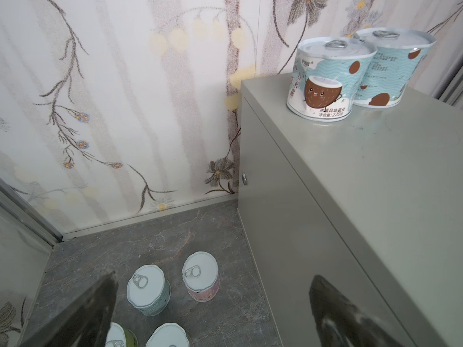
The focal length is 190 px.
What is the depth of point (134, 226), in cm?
55.4
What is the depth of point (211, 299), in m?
0.415
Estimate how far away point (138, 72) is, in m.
0.371
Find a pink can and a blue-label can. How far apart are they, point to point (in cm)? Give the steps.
Pink can: at (200, 270), depth ≈ 39.9 cm
Blue-label can: at (403, 46), depth ≈ 20.0 cm
Gap across the image ≈ 38.3 cm
Depth gap = 39.9 − 20.0 = 19.9 cm
Total distance = √(gap across the image² + depth gap²) = √(38.3² + 19.9²) = 43.2 cm
